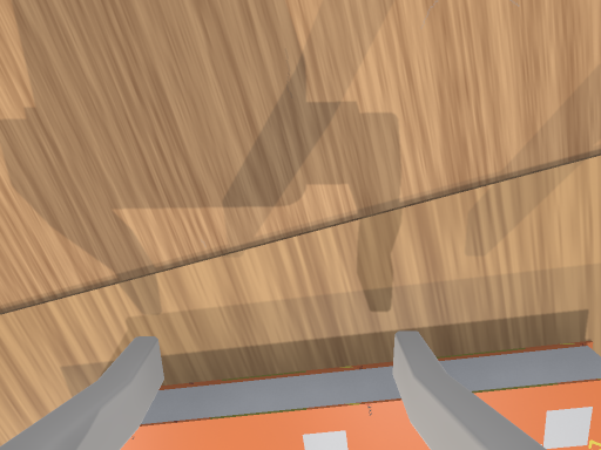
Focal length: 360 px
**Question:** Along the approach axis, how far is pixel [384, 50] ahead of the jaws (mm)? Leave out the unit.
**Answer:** 20

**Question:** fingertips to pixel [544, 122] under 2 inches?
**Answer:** nope

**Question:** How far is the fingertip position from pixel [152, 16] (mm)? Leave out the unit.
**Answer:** 122

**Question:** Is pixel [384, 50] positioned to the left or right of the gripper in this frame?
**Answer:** right

